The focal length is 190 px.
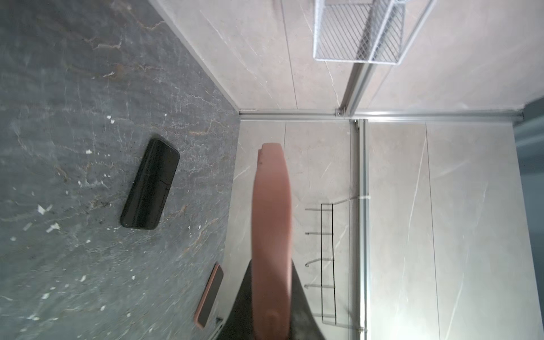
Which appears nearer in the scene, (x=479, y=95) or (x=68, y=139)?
(x=68, y=139)

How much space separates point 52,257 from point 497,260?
1.005 m

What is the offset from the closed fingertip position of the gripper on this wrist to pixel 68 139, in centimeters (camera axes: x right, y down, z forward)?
(-24.7, -7.5, 13.8)

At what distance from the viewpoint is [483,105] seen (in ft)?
1.981

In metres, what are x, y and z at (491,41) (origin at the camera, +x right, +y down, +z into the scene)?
(0.447, -0.226, 0.384)

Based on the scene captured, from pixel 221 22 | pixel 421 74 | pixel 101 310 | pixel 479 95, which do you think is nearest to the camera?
pixel 101 310

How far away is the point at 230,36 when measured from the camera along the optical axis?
434 mm

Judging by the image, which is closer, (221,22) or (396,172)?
(221,22)

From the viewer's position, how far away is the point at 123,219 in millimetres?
300

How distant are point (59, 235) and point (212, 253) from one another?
41.4cm

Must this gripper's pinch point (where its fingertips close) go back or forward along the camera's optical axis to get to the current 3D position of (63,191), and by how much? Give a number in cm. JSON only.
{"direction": "forward", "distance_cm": 13.5}

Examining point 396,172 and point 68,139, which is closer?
point 68,139

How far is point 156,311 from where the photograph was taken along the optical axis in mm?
382

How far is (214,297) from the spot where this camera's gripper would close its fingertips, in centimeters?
64.0

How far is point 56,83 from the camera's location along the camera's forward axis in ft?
0.716

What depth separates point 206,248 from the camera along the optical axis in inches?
21.95

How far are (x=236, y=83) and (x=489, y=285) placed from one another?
94.9cm

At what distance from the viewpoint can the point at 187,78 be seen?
1.436 ft

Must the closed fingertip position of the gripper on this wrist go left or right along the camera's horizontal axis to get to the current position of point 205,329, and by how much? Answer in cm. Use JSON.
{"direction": "left", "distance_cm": 2.0}

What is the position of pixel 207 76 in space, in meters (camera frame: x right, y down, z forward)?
(-0.174, -0.216, 0.518)

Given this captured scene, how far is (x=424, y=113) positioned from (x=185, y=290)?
2.935 feet

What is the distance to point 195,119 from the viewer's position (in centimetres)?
47.5

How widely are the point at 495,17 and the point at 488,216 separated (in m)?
0.548

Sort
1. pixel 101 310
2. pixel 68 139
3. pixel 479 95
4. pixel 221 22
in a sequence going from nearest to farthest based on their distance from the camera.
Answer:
pixel 68 139 < pixel 101 310 < pixel 221 22 < pixel 479 95

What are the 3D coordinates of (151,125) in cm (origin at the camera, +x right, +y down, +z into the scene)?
(-22.1, -6.1, 34.9)

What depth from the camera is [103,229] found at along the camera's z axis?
27.7cm

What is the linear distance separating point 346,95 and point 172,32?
1.675ft
